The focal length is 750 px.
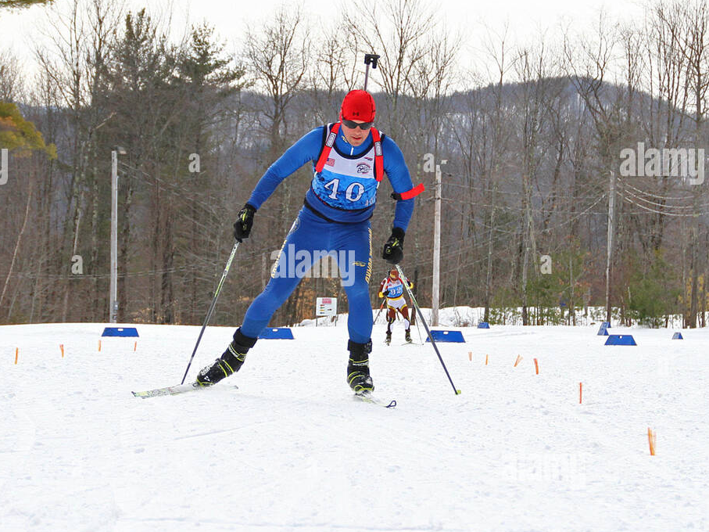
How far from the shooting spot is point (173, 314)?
35.6 metres

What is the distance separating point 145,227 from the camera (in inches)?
1395

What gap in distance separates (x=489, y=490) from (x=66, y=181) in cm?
3642

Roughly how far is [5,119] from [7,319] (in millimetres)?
15513

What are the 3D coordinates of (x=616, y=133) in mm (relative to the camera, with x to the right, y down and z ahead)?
(12903, -6518, 38268)

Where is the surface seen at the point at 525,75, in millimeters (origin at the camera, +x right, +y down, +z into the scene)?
(8506, -9477, 38539)

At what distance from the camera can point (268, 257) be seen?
34.2 meters

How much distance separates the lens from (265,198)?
6.26 m

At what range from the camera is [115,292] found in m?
24.4

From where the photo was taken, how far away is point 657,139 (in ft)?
118

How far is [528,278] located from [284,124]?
13334 mm

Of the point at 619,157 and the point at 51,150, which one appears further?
the point at 619,157

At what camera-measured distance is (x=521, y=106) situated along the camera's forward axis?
3906 centimetres

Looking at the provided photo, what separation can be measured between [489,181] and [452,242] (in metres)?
3.75

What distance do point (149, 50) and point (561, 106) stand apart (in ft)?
69.9

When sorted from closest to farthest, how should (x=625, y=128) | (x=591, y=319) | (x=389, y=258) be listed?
1. (x=389, y=258)
2. (x=591, y=319)
3. (x=625, y=128)

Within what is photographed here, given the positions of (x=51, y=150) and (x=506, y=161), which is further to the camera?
(x=506, y=161)

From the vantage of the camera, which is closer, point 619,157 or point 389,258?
point 389,258

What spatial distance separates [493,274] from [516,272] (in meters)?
2.35

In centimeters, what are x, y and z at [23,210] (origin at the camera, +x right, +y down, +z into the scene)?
(-1629, -276, 3629)

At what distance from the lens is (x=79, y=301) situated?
3521 centimetres

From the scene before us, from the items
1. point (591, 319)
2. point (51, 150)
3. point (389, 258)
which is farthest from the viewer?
point (591, 319)

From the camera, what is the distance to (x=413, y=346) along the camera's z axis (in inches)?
532
